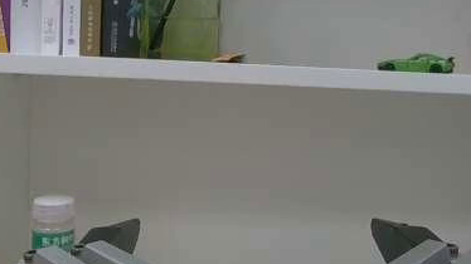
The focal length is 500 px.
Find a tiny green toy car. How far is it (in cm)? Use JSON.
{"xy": [423, 63], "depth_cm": 53.3}
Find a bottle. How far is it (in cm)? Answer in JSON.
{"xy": [185, 35], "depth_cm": 56.0}
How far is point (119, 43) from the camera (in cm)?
49.8
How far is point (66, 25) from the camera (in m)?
0.49
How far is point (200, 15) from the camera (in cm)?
55.6
